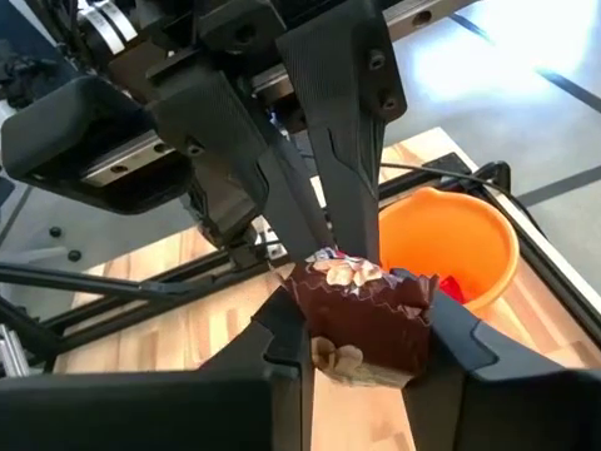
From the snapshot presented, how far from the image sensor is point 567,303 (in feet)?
1.48

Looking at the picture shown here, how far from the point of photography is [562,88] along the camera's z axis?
207.3 cm

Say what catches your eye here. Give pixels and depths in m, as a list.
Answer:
- orange basket (448, 244): 0.494 m

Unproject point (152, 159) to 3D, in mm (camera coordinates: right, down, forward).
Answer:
(-54, -24, 153)

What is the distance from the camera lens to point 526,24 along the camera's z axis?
2686 millimetres

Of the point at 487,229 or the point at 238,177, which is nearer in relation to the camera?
the point at 238,177

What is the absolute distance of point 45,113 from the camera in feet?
0.44

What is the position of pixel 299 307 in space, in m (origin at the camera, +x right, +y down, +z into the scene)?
(0.000, 0.016, 0.082)

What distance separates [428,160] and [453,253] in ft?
0.90

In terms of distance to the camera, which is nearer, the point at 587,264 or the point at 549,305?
the point at 549,305

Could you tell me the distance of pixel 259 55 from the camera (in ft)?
0.42

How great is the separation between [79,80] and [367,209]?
100 millimetres

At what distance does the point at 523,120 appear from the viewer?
6.536ft

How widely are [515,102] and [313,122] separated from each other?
7.903 ft

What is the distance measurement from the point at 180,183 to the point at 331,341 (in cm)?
11.8

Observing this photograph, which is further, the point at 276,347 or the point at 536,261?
the point at 536,261

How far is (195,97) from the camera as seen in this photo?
4.68 inches

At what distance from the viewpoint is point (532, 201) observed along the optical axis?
5.297 feet
